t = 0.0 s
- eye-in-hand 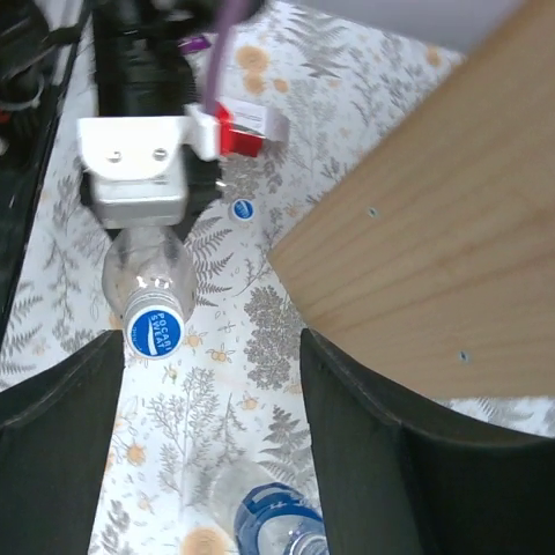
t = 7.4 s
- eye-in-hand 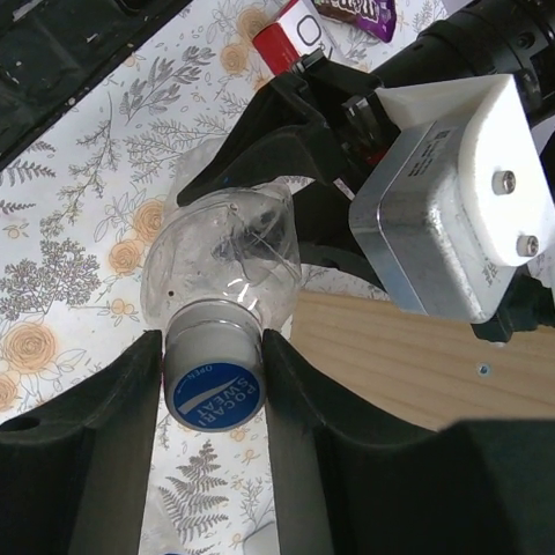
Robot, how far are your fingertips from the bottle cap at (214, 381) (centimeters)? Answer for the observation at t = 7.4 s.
2.4

